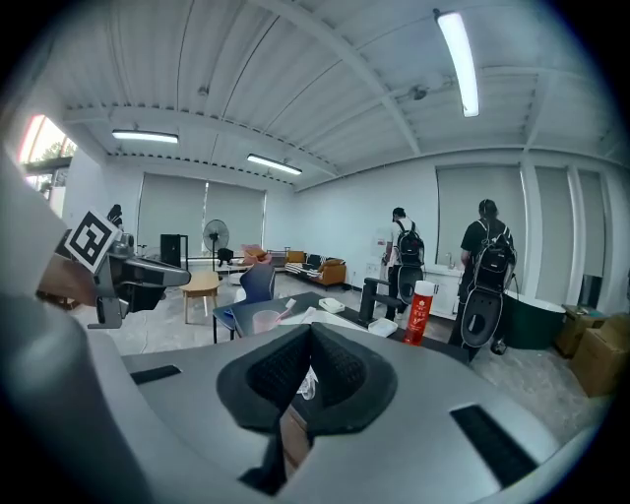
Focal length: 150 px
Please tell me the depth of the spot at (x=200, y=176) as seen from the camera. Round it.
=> 3.1 meters
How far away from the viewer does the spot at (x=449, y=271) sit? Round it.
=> 1.6 meters
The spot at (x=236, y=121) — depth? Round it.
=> 1.8 meters
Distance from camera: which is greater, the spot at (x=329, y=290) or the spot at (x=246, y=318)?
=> The spot at (x=329, y=290)
